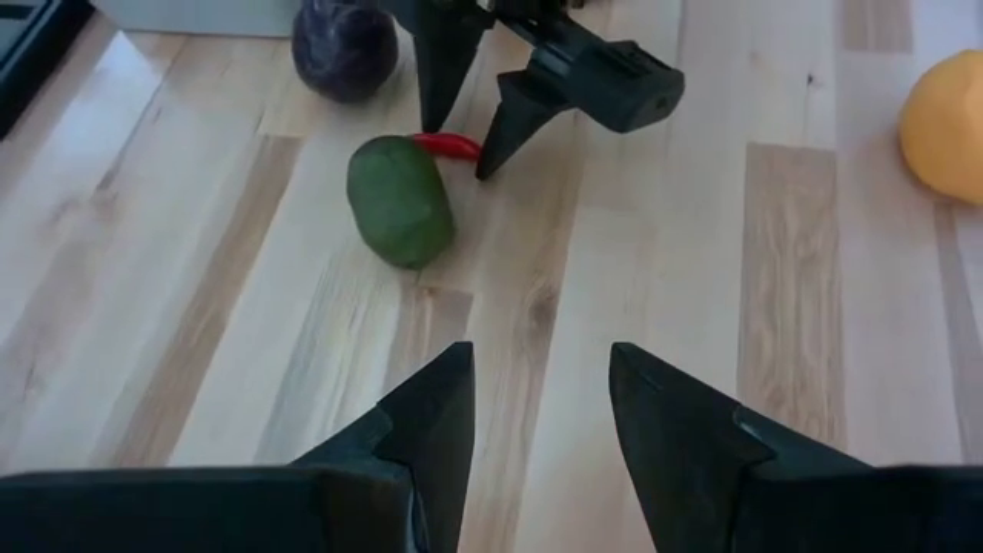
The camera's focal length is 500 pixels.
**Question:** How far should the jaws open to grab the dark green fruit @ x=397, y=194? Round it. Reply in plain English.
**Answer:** The span of the dark green fruit @ x=397, y=194 from edge to edge is 5cm.

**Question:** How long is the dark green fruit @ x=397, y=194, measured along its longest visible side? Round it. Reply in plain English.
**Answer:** Measured along its longest side, the dark green fruit @ x=397, y=194 is about 7cm.

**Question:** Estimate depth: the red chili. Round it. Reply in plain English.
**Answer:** In this image, the depth of the red chili is roughly 29cm.

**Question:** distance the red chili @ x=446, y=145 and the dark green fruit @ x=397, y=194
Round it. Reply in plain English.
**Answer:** A straight line from the red chili @ x=446, y=145 to the dark green fruit @ x=397, y=194 would be 6cm long.

